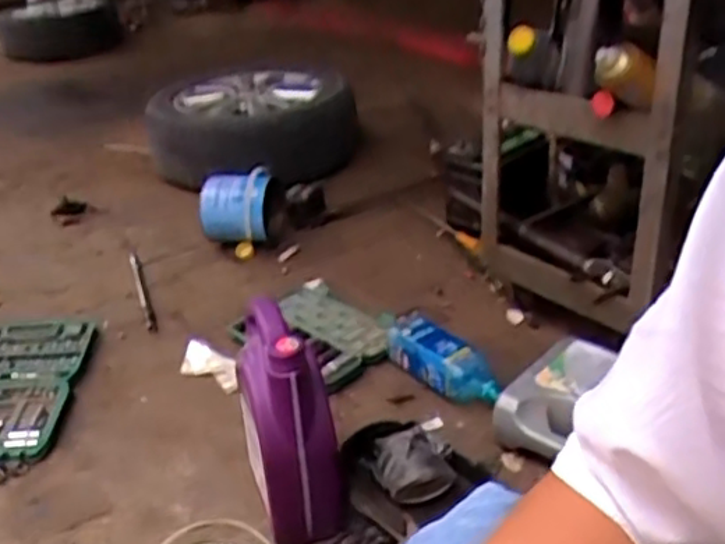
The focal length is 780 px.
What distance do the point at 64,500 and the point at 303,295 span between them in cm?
56.6

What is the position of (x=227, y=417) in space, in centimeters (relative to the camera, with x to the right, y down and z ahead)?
(-21.2, 23.0, 122.0)

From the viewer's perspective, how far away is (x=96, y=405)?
4.066 feet

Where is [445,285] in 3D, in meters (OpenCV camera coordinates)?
(0.165, 0.027, 1.569)

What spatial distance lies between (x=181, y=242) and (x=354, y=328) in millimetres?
476

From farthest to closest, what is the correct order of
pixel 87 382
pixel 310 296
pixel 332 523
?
pixel 310 296
pixel 87 382
pixel 332 523

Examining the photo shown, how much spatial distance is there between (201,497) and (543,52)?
2.729 ft

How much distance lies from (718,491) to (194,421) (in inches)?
39.64

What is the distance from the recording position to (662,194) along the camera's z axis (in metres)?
1.102

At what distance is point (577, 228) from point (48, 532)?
986 millimetres

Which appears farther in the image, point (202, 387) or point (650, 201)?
point (202, 387)

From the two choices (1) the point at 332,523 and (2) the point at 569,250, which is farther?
(2) the point at 569,250

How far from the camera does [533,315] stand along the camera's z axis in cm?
140.4

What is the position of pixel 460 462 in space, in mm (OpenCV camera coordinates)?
(129, 251, 1038)

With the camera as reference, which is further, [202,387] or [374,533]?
[202,387]

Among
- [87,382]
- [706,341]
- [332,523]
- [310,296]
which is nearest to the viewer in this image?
[706,341]

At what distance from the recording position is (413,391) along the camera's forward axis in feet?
4.089

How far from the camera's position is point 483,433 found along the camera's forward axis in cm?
117.8

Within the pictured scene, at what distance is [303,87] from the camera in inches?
74.58

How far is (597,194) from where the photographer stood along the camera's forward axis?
4.914ft

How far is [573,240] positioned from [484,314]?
8.52 inches

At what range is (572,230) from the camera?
141.1 cm

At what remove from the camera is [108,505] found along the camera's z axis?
1.064 m
